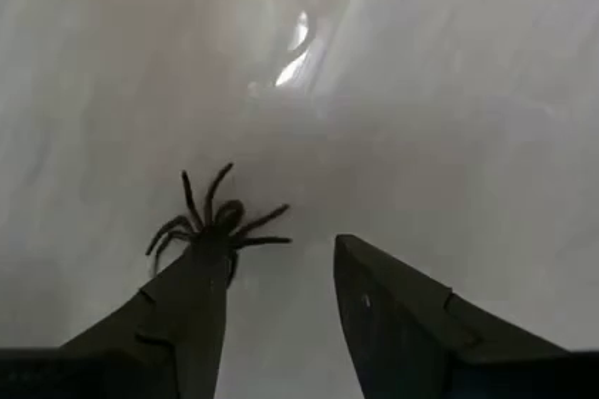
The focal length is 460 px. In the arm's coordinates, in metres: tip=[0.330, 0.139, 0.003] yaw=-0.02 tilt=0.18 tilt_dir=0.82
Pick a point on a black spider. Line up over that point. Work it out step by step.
Black spider: at (218, 225)
Going straight down, the gripper lands at: (276, 241)
Gap right in the image ≈ -0.015 m
Gap up in the image ≈ 0.005 m
Image right, in the arm's axes = (cos(yaw), sin(yaw)) = (cos(-0.02), sin(-0.02)) = (1.000, -0.020)
Image up, in the arm's axes = (-sin(yaw), cos(yaw)) = (0.020, 1.000)
Move = gap right × image right + gap up × image up = -0.015 × (1.000, -0.020) + 0.005 × (0.020, 1.000) = (-0.015, 0.005) m
Goal = tip + move = (0.330, 0.139) + (-0.015, 0.005) = (0.315, 0.144) m
Distance to move = √((-0.015)² + 0.005²) = 0.016 m
Lined up already (within 0.02 m)? 0.016 < 0.02, so yes
